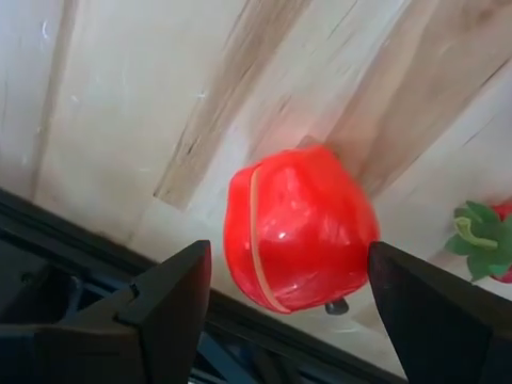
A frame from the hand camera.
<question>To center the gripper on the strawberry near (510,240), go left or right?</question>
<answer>Right.</answer>
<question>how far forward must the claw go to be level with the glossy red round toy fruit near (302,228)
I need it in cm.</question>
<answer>0.8cm.</answer>
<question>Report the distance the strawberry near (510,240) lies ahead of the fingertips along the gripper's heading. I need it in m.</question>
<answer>0.023m.</answer>
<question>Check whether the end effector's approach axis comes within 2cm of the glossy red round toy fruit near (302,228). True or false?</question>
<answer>True.</answer>
